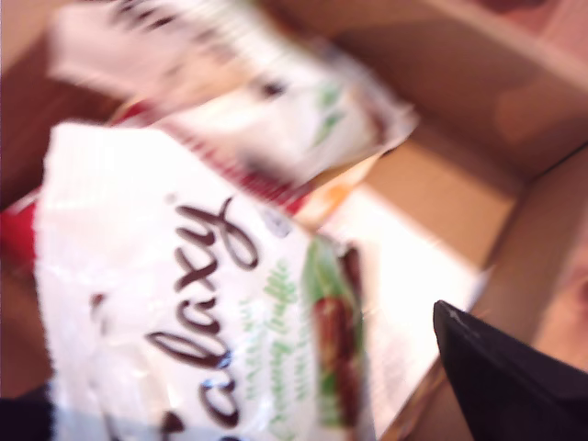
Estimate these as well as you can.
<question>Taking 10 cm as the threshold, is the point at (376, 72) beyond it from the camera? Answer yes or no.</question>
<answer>yes</answer>
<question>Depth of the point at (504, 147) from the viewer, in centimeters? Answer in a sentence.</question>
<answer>The point at (504, 147) lies at roughly 19.7 cm from the camera.</answer>
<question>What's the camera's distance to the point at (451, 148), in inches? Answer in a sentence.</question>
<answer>From where the picture was taken, the point at (451, 148) is about 8.5 in away.</answer>
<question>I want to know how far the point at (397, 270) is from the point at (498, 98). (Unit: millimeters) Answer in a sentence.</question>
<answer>A string stretched from the point at (397, 270) to the point at (498, 98) would measure 85 mm.</answer>
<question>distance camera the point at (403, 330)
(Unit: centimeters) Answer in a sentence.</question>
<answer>The depth of the point at (403, 330) is 18.4 cm.</answer>
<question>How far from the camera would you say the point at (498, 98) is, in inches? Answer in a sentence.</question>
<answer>The point at (498, 98) has a depth from the camera of 6.9 in.</answer>
